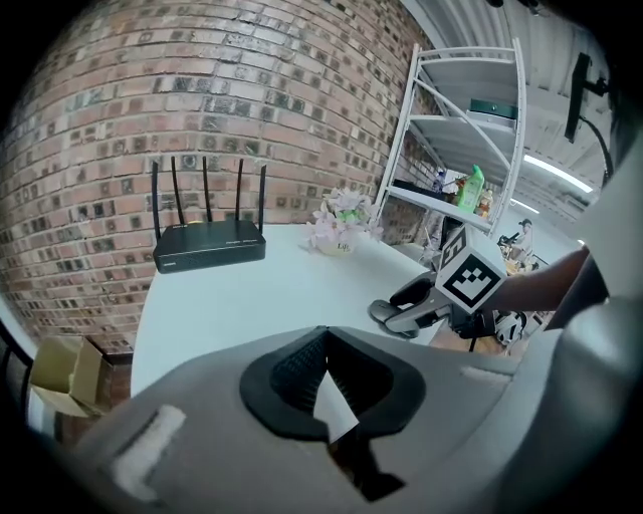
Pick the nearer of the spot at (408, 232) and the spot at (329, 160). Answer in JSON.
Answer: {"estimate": "spot at (329, 160)"}
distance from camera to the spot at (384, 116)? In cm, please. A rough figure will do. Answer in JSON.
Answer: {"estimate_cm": 60}
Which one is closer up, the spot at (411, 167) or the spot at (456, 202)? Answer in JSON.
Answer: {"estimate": "spot at (456, 202)"}
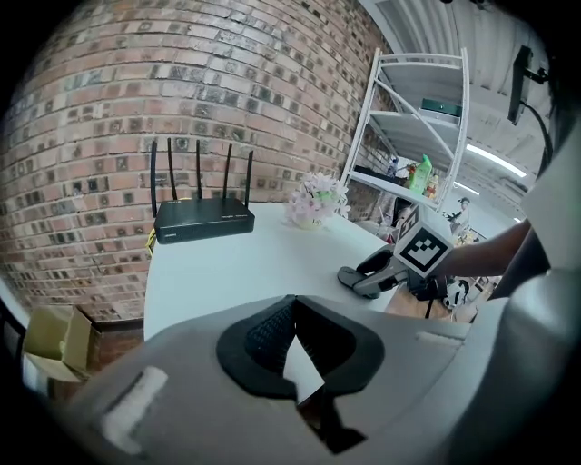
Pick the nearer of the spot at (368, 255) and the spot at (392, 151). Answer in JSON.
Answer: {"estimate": "spot at (368, 255)"}
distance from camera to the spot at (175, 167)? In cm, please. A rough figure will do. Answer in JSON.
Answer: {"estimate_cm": 36}
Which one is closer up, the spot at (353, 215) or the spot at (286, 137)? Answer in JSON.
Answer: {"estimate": "spot at (286, 137)"}
